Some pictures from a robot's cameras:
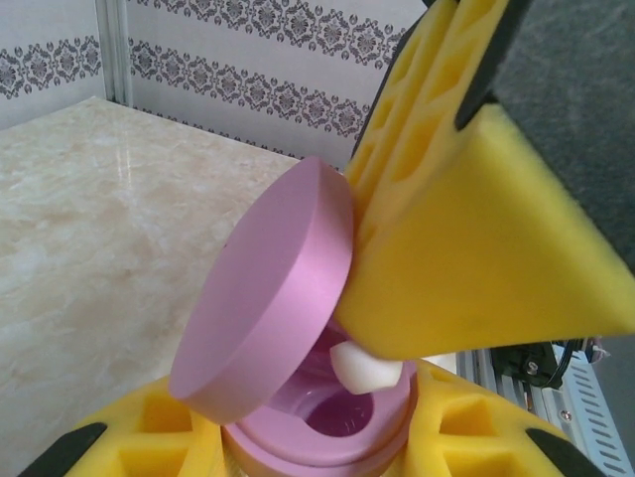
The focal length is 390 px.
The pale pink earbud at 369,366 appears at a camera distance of 6.6 centimetres.
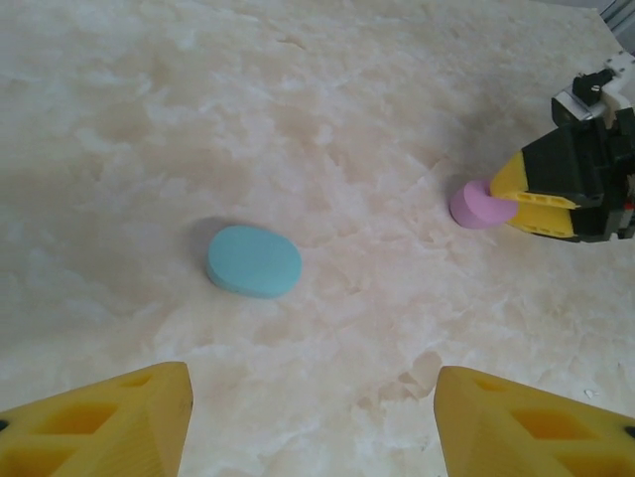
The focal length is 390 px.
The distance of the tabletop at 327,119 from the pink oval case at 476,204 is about 14.7 centimetres.
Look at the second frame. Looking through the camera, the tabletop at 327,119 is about 34.1 centimetres away.
